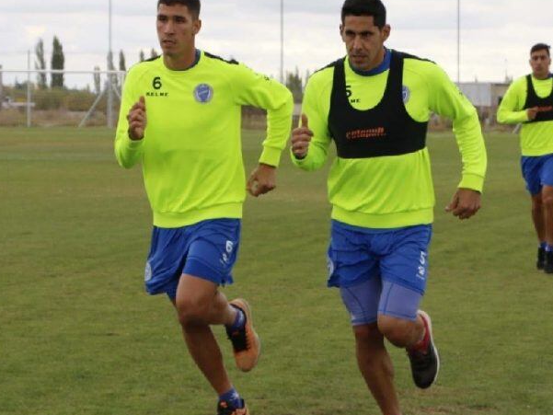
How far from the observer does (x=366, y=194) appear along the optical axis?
7366mm

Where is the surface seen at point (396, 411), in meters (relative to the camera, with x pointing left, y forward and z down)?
(-0.57, 7.38, 0.97)

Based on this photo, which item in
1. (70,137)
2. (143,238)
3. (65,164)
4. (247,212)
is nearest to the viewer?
(143,238)

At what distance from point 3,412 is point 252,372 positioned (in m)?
1.78

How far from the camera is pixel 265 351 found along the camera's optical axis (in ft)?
33.2

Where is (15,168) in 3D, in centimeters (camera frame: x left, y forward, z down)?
(568, 3401, -84)

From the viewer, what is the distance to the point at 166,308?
12137mm

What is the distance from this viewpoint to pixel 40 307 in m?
12.3

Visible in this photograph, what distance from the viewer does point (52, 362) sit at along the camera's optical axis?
9.73 m

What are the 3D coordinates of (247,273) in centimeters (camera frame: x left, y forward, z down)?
(27, 1453, 62)

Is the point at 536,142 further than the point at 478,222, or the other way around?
the point at 478,222

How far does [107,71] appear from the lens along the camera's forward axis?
76.8 meters

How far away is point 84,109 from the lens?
7869 cm

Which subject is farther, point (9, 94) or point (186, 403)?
point (9, 94)

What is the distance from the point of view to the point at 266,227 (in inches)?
769

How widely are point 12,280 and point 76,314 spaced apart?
7.62 ft

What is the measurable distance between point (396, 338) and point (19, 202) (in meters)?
17.3

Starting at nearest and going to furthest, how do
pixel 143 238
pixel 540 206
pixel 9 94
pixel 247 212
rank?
pixel 540 206
pixel 143 238
pixel 247 212
pixel 9 94

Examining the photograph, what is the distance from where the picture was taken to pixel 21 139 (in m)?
54.6

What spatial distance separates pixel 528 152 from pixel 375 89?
8.22 meters

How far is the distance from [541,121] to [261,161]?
7.85m

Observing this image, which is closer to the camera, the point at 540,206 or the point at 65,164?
the point at 540,206

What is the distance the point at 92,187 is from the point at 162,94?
67.8ft
